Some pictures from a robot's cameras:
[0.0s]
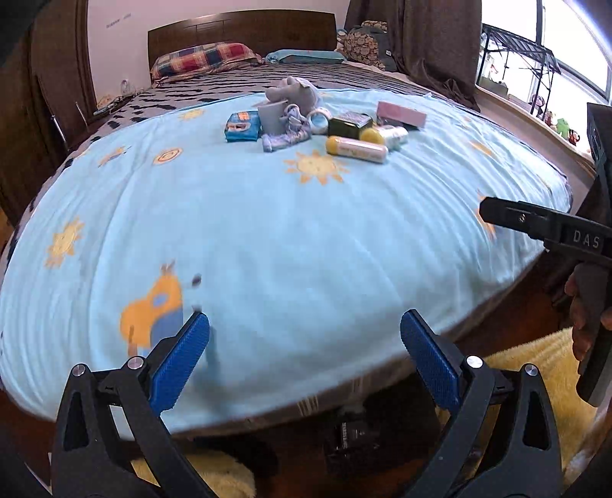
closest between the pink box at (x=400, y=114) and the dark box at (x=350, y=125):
dark box
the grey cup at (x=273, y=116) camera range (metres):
0.26
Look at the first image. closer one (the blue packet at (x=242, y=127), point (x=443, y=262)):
point (x=443, y=262)
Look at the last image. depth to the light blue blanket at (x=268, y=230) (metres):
0.16
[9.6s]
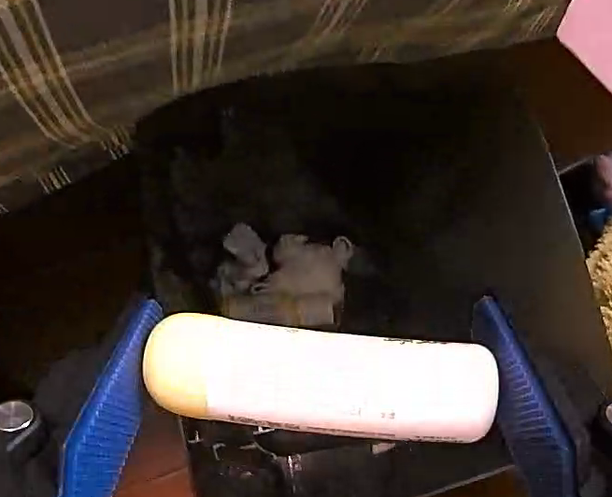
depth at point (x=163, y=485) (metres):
0.40
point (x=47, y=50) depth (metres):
0.11
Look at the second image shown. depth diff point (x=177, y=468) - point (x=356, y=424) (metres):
0.31
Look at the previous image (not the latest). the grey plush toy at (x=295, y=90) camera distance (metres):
0.25
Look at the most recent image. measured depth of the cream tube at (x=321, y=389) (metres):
0.10
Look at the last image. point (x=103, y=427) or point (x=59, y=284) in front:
point (x=103, y=427)
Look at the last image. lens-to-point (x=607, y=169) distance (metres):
0.44
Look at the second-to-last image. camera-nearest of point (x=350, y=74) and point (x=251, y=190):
point (x=251, y=190)
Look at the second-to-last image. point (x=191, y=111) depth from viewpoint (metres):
0.41
